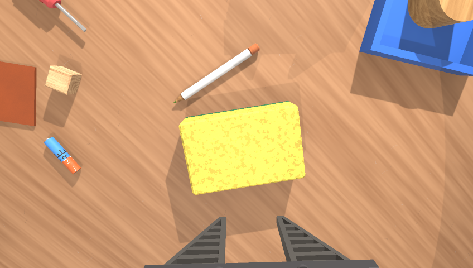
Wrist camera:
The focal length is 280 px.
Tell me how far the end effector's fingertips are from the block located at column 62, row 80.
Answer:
It's 8.9 in.
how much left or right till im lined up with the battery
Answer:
About 7.5 in left, I think.
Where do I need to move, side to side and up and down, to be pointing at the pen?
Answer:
Move 1.0 in left and 3.3 in up.
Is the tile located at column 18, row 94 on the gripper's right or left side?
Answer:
Looks like left.
